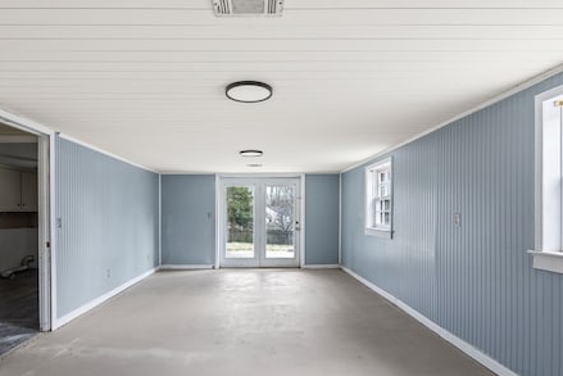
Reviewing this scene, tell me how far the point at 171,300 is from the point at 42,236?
1.89 metres

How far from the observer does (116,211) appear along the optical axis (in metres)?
5.19

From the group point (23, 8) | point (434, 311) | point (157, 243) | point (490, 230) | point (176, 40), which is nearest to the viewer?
point (23, 8)

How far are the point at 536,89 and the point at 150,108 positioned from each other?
2.79 meters

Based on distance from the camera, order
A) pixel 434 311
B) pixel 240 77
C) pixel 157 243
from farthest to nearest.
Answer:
1. pixel 157 243
2. pixel 434 311
3. pixel 240 77

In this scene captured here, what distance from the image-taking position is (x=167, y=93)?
258cm

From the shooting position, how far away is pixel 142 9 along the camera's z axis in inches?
61.4

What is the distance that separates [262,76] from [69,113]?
6.22 feet

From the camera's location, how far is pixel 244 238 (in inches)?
304

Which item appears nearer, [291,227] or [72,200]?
[72,200]

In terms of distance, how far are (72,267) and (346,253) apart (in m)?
5.06

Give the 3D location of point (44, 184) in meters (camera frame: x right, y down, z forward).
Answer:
(-2.43, -0.04, 3.43)

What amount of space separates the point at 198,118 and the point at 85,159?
1983 mm

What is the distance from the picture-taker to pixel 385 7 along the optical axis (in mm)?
1626

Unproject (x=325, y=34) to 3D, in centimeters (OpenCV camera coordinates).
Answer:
(20, -74, 182)

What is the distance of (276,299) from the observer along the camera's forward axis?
481 cm

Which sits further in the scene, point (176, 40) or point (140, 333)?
point (140, 333)

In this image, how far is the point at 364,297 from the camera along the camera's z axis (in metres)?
5.05

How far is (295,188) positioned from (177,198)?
8.50 ft

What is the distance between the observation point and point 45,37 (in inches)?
68.7

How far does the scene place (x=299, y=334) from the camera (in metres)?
3.41

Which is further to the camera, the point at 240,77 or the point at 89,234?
the point at 89,234

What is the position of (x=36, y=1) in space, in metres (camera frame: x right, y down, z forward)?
(-1.02, -0.77, 1.46)
